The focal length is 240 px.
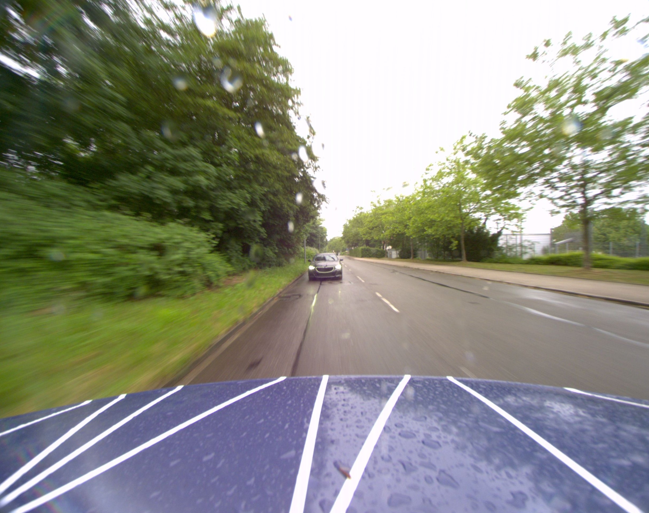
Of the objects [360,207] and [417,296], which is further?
[360,207]

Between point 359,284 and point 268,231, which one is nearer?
point 359,284

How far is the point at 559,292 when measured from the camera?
925 centimetres

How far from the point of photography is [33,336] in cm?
348

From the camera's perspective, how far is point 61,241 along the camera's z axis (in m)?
4.58

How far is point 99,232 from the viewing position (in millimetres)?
5731

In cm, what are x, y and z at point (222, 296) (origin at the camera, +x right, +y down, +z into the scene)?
(-317, 125, 758)

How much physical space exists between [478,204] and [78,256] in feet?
81.3

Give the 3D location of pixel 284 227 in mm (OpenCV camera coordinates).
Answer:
(-2544, -1875, 15545)

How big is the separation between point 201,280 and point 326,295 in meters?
4.34

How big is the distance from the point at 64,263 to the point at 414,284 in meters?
12.1

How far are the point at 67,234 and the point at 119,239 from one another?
85 centimetres

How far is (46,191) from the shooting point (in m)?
5.70

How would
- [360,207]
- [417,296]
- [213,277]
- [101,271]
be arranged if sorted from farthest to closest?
[360,207] → [417,296] → [213,277] → [101,271]

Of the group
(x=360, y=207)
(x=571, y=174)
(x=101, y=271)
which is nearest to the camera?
(x=101, y=271)

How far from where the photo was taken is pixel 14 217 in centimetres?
506

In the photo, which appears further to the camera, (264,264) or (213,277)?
(264,264)

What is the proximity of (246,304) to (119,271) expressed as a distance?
285cm

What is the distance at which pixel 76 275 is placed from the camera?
4.36 meters

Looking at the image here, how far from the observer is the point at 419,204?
93.4 feet

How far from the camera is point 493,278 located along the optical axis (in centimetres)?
1361

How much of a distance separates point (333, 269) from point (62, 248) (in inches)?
392

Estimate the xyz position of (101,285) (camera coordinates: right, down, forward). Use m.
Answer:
(-4.46, 0.58, 4.90)
